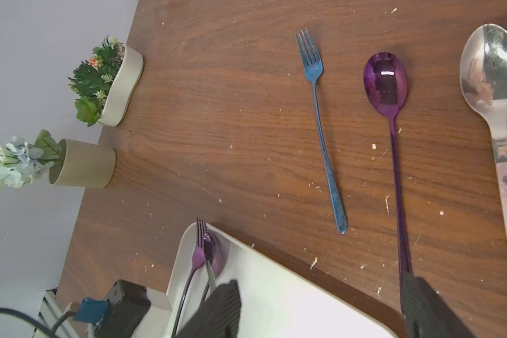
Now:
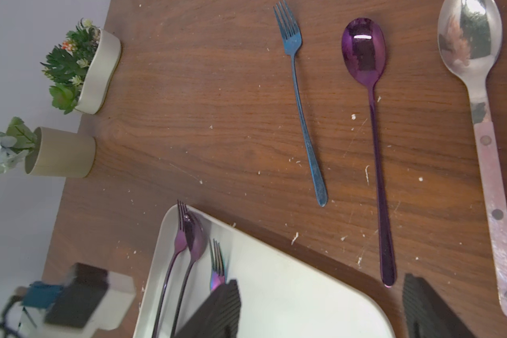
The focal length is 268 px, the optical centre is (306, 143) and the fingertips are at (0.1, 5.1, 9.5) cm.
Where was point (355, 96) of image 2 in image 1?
[376, 126]
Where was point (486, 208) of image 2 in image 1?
out of view
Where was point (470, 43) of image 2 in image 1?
[493, 86]
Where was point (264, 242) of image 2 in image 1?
[281, 264]
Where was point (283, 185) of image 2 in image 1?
[302, 210]
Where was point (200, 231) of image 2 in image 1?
[220, 250]
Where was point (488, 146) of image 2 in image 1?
out of view
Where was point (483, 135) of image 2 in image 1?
[505, 175]
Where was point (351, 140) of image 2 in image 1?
[372, 170]
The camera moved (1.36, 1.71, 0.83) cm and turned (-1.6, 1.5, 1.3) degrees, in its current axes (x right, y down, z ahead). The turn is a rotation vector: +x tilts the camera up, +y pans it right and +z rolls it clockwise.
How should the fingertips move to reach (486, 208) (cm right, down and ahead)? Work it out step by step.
Same point in image 1: out of view, so can't triangulate
Depth ≈ 18.1 cm
Right of the camera ≈ 12.1 cm
Down from the camera ≈ 4.2 cm
From the fingertips = (right, down, depth) − fingertips = (12.1, 4.2, 18.1) − (0.1, 5.1, 9.5) = (12.0, -0.9, 8.6) cm
Between the fingers? no
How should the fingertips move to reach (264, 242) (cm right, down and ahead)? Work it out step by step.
Same point in image 1: (281, 264)
Lens distortion: small
Without the rotation = (281, 264) rotated by (1.6, -1.5, -1.3) degrees = (277, 256)
Parallax in y = 256 − 242 = 14 px
Pixels from centre = 256 − 143 = 113 px
Depth = (focal length × move down − pixels from centre × move ahead) ÷ parallax = (268 × 1.71 − 113 × 0.83) ÷ 14 = (458.28 − 93.79) ÷ 14 = 364.49 ÷ 14 = 26.0 cm
Right of the camera ≈ -4.1 cm
Down from the camera ≈ 9.0 cm
From the fingertips = (right, down, depth) − fingertips = (-4.1, 9.0, 26.0) − (0.1, 5.1, 9.5) = (-4.2, 3.9, 16.5) cm
Between the fingers? no
